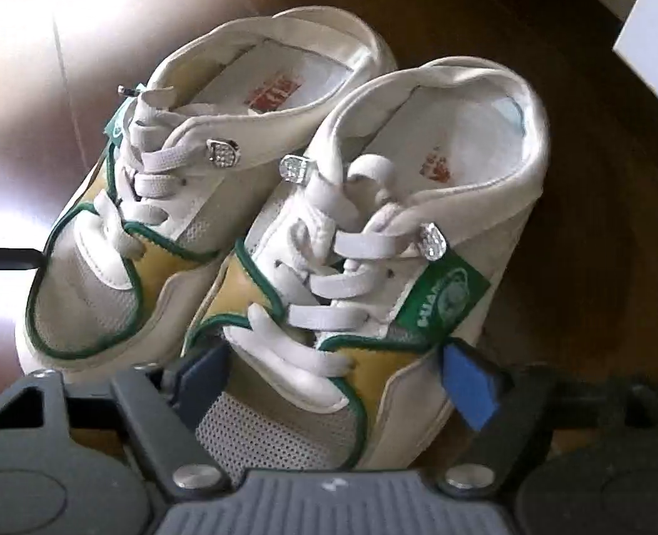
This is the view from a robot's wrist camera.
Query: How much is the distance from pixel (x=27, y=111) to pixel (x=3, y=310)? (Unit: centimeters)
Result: 14.8
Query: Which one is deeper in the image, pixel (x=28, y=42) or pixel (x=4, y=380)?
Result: pixel (x=28, y=42)
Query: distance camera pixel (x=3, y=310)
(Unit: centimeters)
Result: 23.7
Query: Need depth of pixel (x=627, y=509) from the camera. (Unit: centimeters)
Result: 4.5
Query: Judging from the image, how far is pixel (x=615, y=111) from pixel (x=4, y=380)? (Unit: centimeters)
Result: 40.7
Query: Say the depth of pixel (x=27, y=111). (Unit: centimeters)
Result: 27.5
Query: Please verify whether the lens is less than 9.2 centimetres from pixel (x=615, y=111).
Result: No.
